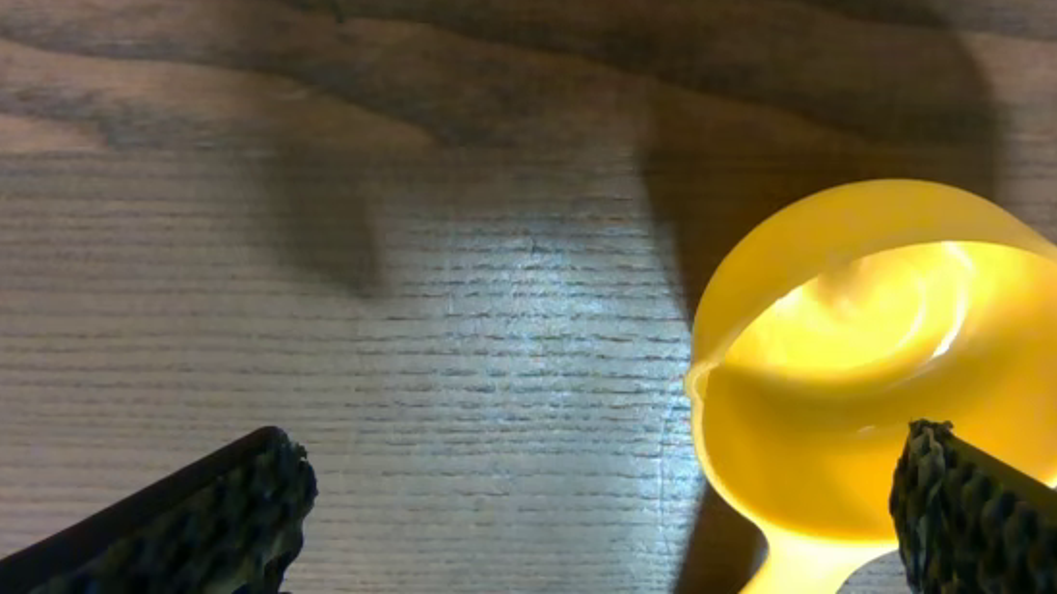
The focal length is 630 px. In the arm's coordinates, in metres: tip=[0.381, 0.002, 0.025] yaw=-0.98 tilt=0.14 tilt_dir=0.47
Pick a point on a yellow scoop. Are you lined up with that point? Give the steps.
Yellow scoop: pixel (899, 311)
Going straight down, the gripper lands at: (601, 358)
Offset right in the picture ≈ 0.056 m
Offset up in the picture ≈ 0.015 m
Picture right, in the arm's axes = (cos(yaw), sin(yaw)) = (cos(-0.98), sin(-0.98)) = (0.557, -0.830)
Picture up, in the arm's axes = (-sin(yaw), cos(yaw)) = (0.830, 0.557)
Move = offset right * picture right + offset up * picture up = 0.056 * (0.557, -0.830) + 0.015 * (0.830, 0.557) = (0.044, -0.038) m
New position = tip + move = (0.381, 0.002) + (0.044, -0.038) = (0.425, -0.036) m
Length of the move = sqrt(0.044^2 + (-0.038)^2) = 0.058 m
Lined up (within 0.02 m)? 0.058 >= 0.02, so no
